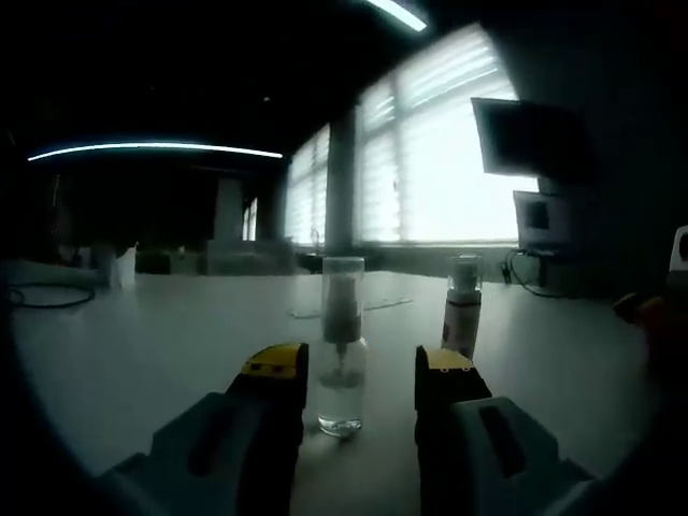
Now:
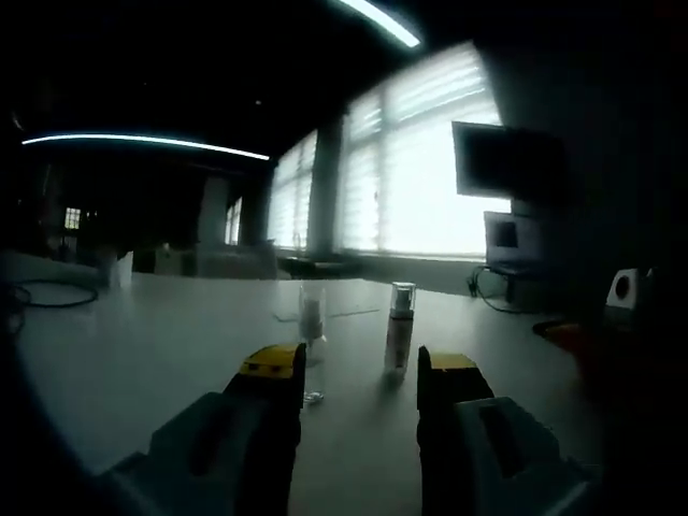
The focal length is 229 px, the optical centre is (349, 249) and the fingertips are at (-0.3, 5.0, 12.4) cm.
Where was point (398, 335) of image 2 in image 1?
[460, 326]
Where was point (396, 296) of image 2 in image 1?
[455, 273]
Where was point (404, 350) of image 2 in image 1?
[470, 345]
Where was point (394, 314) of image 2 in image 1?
[455, 297]
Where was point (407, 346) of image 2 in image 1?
[472, 340]
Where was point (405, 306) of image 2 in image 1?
[470, 287]
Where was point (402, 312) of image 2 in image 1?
[466, 294]
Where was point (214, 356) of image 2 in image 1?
[222, 356]
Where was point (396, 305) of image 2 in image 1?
[456, 286]
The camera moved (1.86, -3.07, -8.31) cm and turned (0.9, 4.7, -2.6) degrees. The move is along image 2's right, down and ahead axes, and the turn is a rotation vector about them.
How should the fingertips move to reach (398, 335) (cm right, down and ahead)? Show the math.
Same point in image 1: (460, 326)
Lens distortion: too large to triangulate
Depth ≈ 25.7 cm
Right of the camera ≈ 5.8 cm
Down from the camera ≈ 10.4 cm
From the fingertips = (right, down, depth) − fingertips = (5.8, 10.4, 25.7) − (-0.3, 5.0, 12.4) = (6.1, 5.4, 13.3) cm
Between the fingers? no
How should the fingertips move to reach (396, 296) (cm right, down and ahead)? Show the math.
Same point in image 1: (455, 273)
Lens distortion: too large to triangulate
Depth ≈ 26.7 cm
Right of the camera ≈ 5.6 cm
Down from the camera ≈ 5.6 cm
From the fingertips = (right, down, depth) − fingertips = (5.6, 5.6, 26.7) − (-0.3, 5.0, 12.4) = (5.9, 0.6, 14.3) cm
Between the fingers? no
